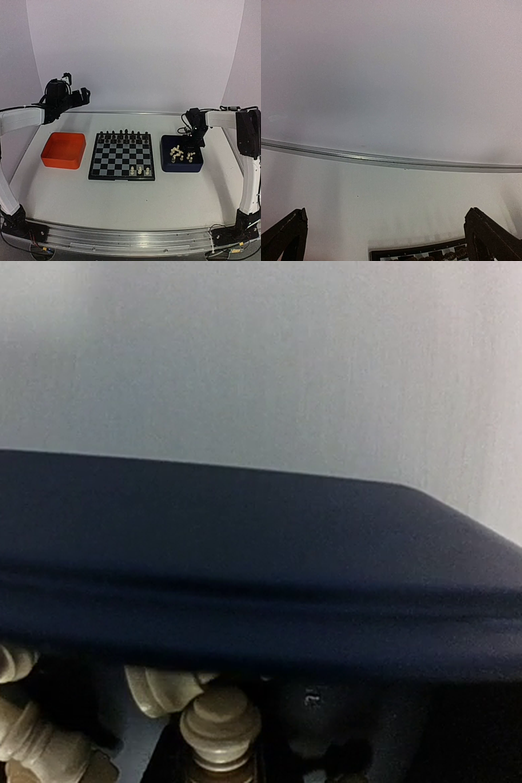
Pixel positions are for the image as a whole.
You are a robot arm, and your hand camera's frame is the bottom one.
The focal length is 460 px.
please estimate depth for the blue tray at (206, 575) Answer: ~32 mm.
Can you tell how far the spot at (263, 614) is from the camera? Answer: ~31 mm.
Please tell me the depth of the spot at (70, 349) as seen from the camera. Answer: ~75 mm.
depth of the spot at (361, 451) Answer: ~83 mm.
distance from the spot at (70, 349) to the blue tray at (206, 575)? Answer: ~64 mm.
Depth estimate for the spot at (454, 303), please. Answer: ~76 mm.
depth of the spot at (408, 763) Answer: ~100 mm.
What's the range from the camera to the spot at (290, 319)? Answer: ~76 mm.
